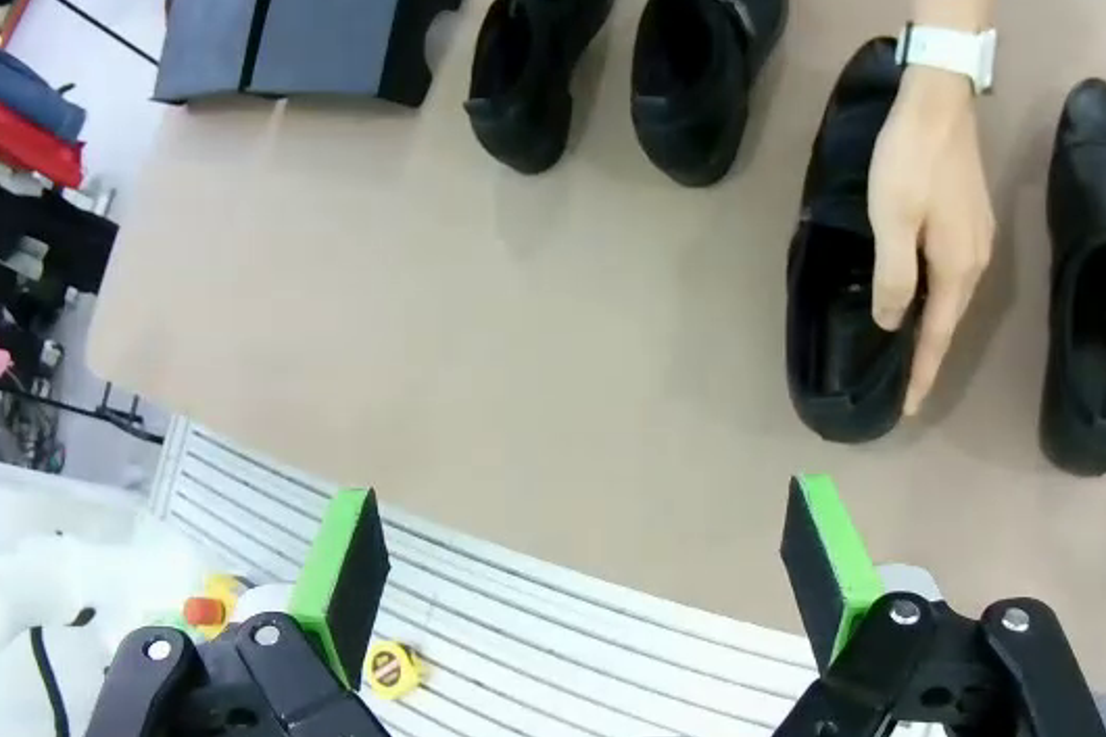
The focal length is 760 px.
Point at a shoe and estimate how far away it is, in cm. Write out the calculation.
Location: (712, 24)
Edge pixels: (641, 17), (765, 62)
Apparent size = sqrt((765 - 641)**2 + (62 - 17)**2) = 132 px
True size ~ 9.4 cm
Depth = focal length * true size / apparent size = 760 * 9.4 / 132 = 54.1 cm
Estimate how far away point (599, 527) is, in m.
0.533
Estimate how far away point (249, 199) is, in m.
0.817
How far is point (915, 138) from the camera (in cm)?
36.5
